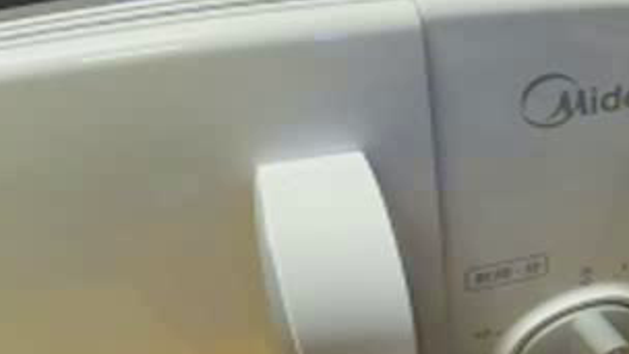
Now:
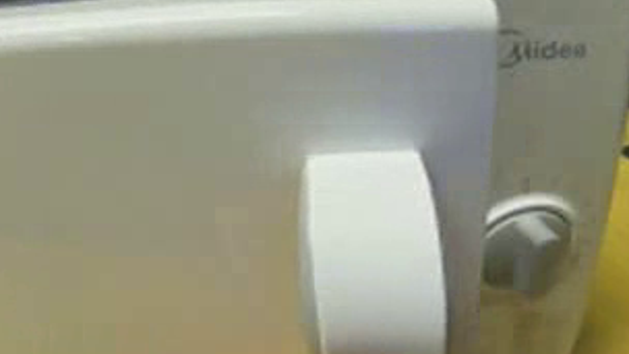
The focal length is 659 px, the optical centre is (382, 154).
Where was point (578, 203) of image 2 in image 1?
out of view
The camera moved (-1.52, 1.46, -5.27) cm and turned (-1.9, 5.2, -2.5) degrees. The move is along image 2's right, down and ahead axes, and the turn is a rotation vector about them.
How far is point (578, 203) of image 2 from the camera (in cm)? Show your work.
Same point in image 1: out of view, so can't triangulate
Depth ≈ 22.3 cm
